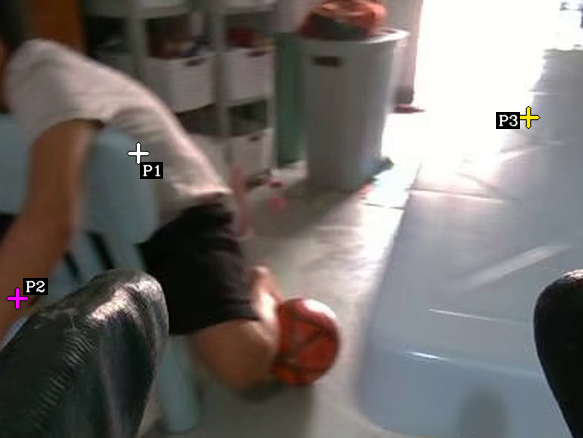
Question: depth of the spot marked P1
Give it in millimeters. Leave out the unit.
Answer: 856

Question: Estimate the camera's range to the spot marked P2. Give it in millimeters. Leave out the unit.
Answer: 755

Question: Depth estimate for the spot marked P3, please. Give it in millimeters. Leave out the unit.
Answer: 499

